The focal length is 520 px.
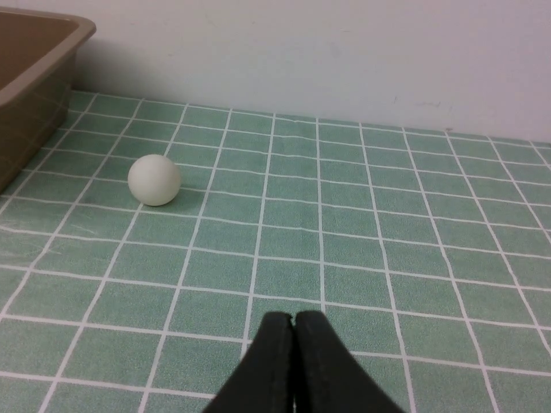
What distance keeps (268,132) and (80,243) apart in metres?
0.249

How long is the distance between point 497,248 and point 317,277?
15.9 centimetres

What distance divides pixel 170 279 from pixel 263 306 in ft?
0.217

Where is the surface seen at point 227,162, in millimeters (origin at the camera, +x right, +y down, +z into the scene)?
(-45, -41, 491)

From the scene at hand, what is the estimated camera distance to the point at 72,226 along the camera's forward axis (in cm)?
38.6

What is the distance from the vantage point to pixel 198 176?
0.465 metres

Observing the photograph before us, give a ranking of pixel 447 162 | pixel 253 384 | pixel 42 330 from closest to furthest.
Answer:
1. pixel 253 384
2. pixel 42 330
3. pixel 447 162

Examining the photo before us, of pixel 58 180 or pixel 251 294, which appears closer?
pixel 251 294

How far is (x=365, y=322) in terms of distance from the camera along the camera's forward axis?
33.6 centimetres

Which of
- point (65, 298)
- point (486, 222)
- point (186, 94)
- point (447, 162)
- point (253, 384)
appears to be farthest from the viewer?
point (186, 94)

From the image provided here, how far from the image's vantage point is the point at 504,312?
357mm

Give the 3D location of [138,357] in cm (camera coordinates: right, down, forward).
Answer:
(-7.8, 8.6, 29.5)

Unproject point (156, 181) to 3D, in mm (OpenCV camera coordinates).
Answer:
(-91, -19, 399)

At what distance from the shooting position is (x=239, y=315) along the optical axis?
1.079 feet

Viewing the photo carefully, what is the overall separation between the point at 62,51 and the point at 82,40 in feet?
0.125

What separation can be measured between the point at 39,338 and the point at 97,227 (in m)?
0.108

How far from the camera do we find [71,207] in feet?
1.334

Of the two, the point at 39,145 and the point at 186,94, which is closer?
the point at 39,145

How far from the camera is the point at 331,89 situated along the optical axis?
0.578 m

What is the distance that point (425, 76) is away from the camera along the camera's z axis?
564 mm

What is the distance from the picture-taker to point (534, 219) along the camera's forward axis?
0.462m

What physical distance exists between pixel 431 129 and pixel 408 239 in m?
0.227

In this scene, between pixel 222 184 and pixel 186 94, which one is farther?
pixel 186 94
